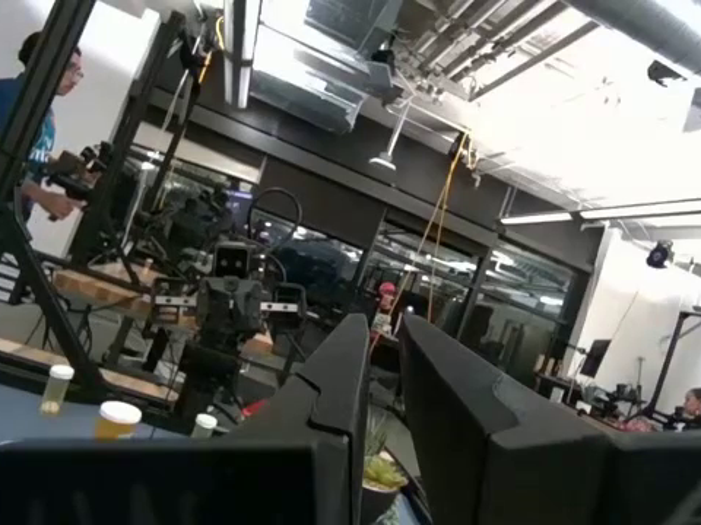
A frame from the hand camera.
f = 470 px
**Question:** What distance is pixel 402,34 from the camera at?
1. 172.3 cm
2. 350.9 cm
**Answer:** 2

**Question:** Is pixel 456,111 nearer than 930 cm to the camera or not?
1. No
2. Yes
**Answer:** 2

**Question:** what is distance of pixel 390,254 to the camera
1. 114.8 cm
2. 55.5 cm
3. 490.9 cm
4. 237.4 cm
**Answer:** 3

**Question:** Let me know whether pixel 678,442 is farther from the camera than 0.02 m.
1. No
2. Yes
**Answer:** 2

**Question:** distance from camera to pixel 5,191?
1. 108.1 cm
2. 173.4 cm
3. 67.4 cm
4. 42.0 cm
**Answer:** 3

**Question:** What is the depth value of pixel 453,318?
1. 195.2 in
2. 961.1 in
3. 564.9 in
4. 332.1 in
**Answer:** 1

